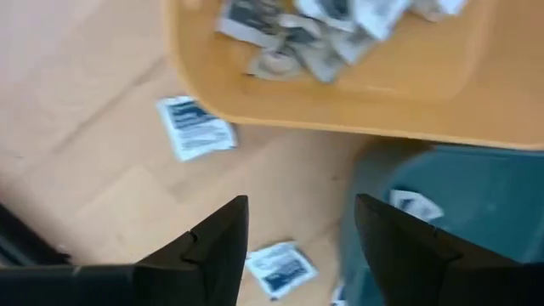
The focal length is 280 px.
Before grasping the yellow tray at (446, 85), should you move the gripper right? Answer: yes
Looking at this frame, should the TCP go left to align with the thin white packet at (248, 19)? Answer: yes
Still short of the thin white packet at (248, 19) after the jaws advance 6 centimetres straight ahead? Answer: yes
If the end effector travels 20 centimetres straight along where it's pointed, does it stop short of the yellow tray at (446, 85)? Answer: no
